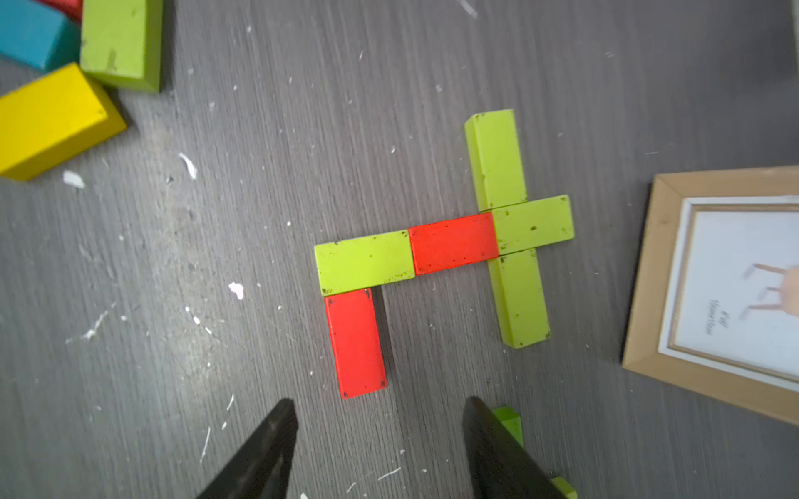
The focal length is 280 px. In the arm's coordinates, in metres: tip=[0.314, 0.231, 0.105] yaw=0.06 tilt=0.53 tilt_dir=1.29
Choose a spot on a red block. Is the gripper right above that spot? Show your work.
Red block: pixel (453, 243)
Going straight down, the gripper lands at: (362, 345)
Gap right in the image ~ 0.058 m
Gap up in the image ~ 0.059 m
Image right, in the arm's axes = (cos(yaw), sin(yaw)) = (cos(0.06), sin(0.06)) = (0.998, 0.060)
Image up, in the arm's axes = (-sin(yaw), cos(yaw)) = (-0.060, 0.998)
Move = gap right * image right + gap up * image up = 0.058 * (0.998, 0.060) + 0.059 * (-0.060, 0.998) = (0.054, 0.062) m
New position = tip + move = (0.314, 0.231) + (0.054, 0.062) = (0.368, 0.293) m
Length of the move = sqrt(0.054**2 + 0.062**2) = 0.082 m
Lined up (within 0.02 m)? 0.082 >= 0.02, so no
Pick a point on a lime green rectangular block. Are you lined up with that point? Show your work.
Lime green rectangular block: pixel (373, 260)
Going straight down, the gripper lands at: (362, 345)
Gap right in the image ~ 0.006 m
Gap up in the image ~ 0.048 m
Image right, in the arm's axes = (cos(yaw), sin(yaw)) = (cos(0.06), sin(0.06)) = (0.998, 0.060)
Image up, in the arm's axes = (-sin(yaw), cos(yaw)) = (-0.060, 0.998)
Move = gap right * image right + gap up * image up = 0.006 * (0.998, 0.060) + 0.048 * (-0.060, 0.998) = (0.003, 0.048) m
New position = tip + move = (0.314, 0.231) + (0.003, 0.048) = (0.317, 0.279) m
Length of the move = sqrt(0.003**2 + 0.048**2) = 0.048 m
Lined up (within 0.02 m)? 0.048 >= 0.02, so no
